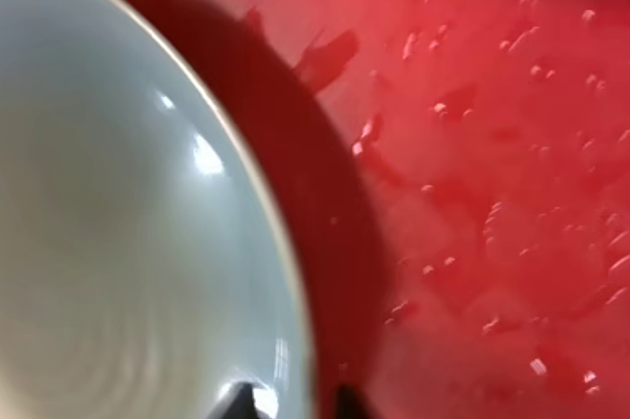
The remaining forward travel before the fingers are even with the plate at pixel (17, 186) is 1.6 in.
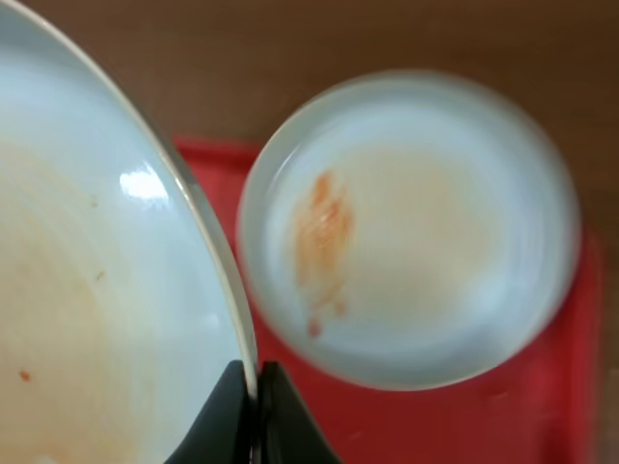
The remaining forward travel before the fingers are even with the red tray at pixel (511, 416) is 4.2 in.
